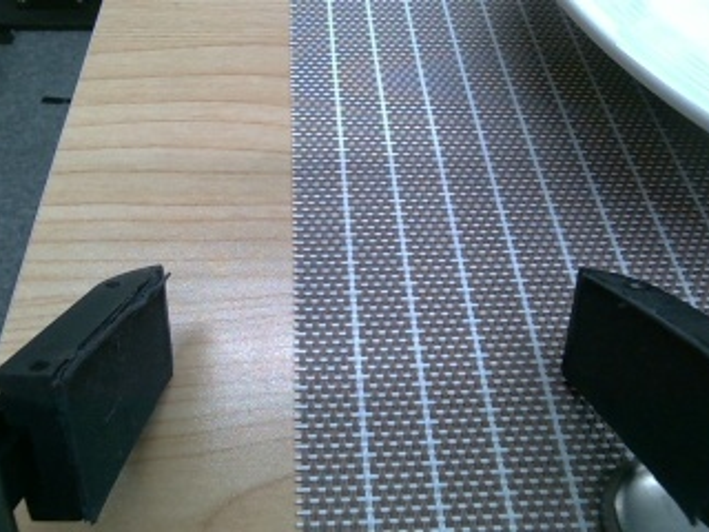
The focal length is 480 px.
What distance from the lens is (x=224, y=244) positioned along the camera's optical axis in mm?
112

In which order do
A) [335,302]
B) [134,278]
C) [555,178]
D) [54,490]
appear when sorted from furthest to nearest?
[555,178] > [335,302] > [134,278] > [54,490]

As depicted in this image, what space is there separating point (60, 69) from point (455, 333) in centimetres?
127.7

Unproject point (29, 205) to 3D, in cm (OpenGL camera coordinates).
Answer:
(-62.5, 11.7, -88.5)

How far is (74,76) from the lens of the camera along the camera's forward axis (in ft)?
3.475

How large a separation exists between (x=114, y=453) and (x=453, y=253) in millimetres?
81

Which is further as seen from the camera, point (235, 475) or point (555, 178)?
point (555, 178)

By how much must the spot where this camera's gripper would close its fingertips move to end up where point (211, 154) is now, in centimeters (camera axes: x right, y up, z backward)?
(-4.1, 3.7, -1.1)

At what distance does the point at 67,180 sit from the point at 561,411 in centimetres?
12.7

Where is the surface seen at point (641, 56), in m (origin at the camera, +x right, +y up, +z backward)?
(0.055, 0.041, -0.096)

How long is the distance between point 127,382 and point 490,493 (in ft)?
0.221

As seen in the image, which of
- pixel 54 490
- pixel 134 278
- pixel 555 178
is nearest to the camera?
pixel 54 490

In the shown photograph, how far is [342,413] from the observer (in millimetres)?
96

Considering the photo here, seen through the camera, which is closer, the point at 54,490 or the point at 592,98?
the point at 54,490

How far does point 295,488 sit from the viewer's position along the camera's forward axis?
88mm

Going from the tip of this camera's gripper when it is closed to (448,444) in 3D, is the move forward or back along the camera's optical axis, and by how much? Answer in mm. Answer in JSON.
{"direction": "back", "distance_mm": 20}

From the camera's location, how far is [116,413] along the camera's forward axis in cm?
6.8

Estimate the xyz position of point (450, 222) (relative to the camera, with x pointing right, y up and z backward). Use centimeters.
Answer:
(2.3, 1.1, -11.9)

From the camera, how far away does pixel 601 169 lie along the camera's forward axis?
13.0 centimetres

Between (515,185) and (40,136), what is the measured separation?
1.123m

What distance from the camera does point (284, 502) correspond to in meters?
0.087

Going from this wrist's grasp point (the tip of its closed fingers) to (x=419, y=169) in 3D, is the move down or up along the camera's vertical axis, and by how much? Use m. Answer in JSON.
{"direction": "up", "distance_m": 0.033}

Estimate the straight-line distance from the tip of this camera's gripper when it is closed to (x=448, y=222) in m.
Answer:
0.028

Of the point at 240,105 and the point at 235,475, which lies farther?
the point at 240,105

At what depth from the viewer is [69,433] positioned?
0.188ft

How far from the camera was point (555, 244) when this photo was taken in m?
0.118
